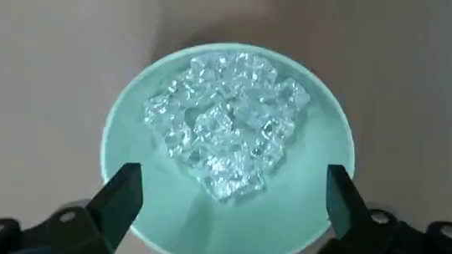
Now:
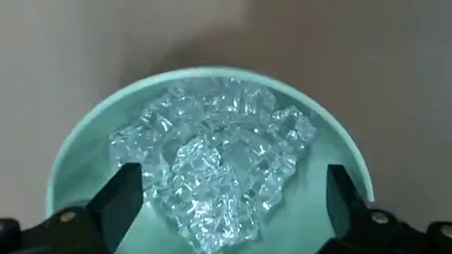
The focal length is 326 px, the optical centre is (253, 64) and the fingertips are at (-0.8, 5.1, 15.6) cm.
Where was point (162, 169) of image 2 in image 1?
[185, 131]
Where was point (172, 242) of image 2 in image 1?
[192, 193]
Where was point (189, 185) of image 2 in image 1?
[207, 145]
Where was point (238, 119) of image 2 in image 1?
[250, 88]
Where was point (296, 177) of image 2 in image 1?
[295, 138]
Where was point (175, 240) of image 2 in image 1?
[195, 191]
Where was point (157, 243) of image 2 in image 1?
[180, 194]
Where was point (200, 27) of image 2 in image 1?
[222, 12]
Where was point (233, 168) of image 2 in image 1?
[243, 132]
